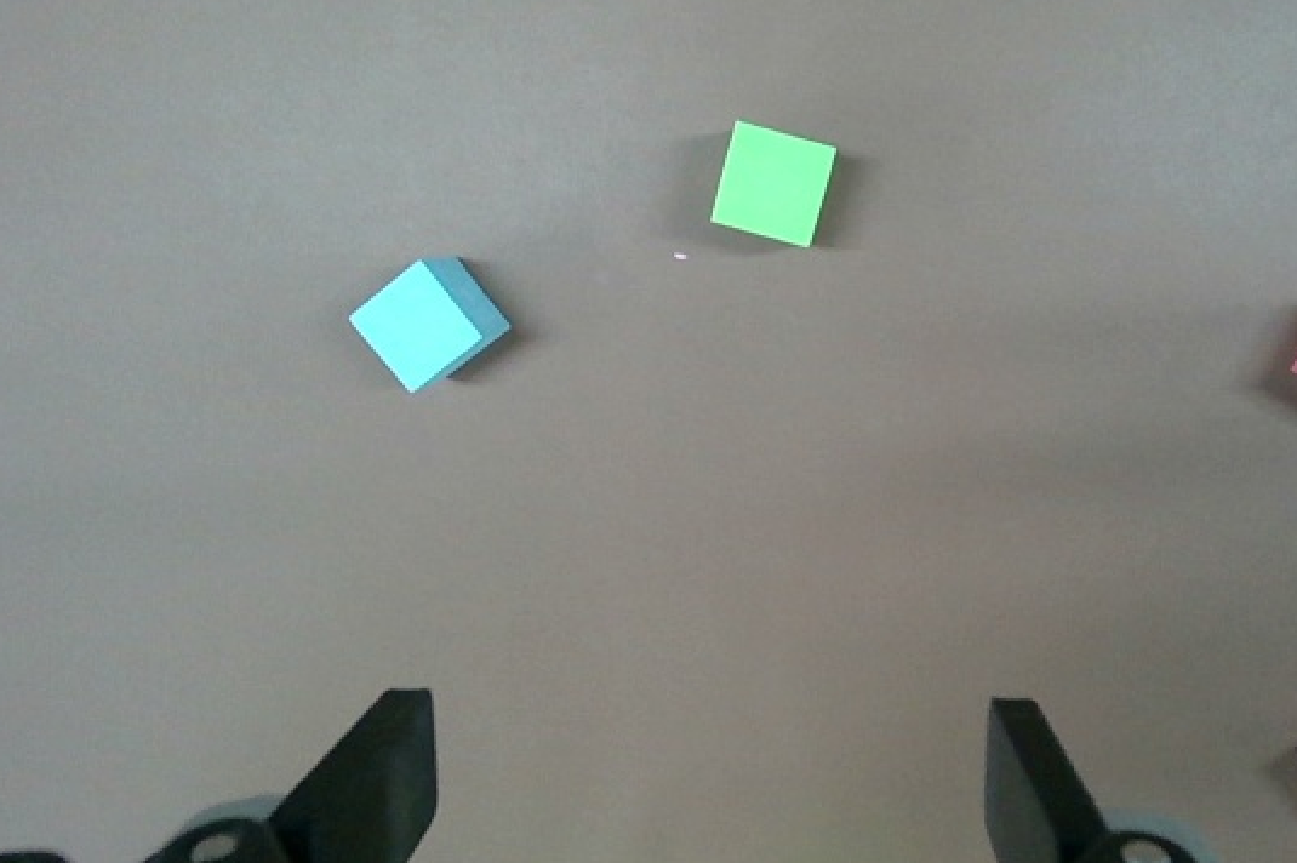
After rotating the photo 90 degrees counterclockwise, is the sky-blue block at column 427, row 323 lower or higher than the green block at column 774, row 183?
lower
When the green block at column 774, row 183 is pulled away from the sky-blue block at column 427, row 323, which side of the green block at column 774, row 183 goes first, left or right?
right
